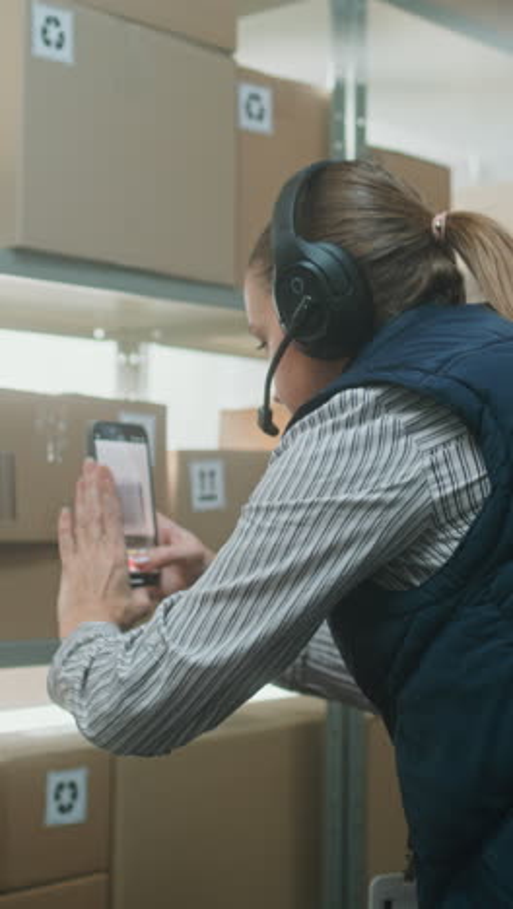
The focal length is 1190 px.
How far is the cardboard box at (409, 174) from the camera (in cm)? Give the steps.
Edge pixels: (369, 146), (448, 209)
Real size ≈ 16.5 cm
Size in the image = sqrt((448 - 369)^2 + (209 - 146)^2) = 101 px
Depth = focal length * real size / size in the image = 1190 * 16.5 / 101 = 194.4 cm
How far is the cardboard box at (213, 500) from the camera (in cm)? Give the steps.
Edge pixels: (217, 449), (217, 550)
Real size ≈ 14.4 cm
Size in the image = 550 - 449 = 101 px
Depth = focal length * real size / size in the image = 1190 * 14.4 / 101 = 169.7 cm
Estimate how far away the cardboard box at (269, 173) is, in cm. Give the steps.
Edge pixels: (242, 67), (241, 283)
Real size ≈ 31.2 cm
Size in the image = sqrt((242 - 241)^2 + (283 - 67)^2) = 216 px
Depth = focal length * real size / size in the image = 1190 * 31.2 / 216 = 171.9 cm
